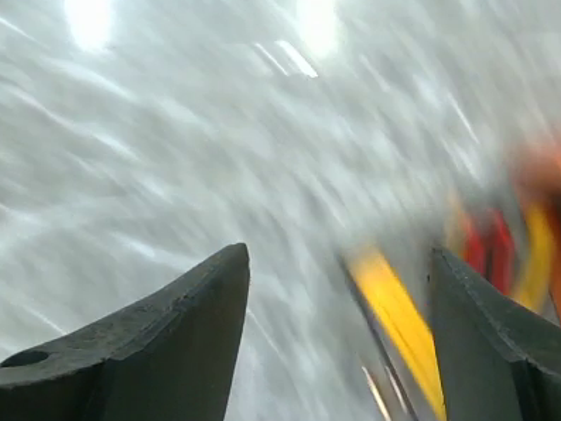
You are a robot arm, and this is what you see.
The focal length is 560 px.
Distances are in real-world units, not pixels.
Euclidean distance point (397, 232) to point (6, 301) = 22 cm
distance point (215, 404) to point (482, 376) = 6 cm
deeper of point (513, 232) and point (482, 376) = Point (513, 232)
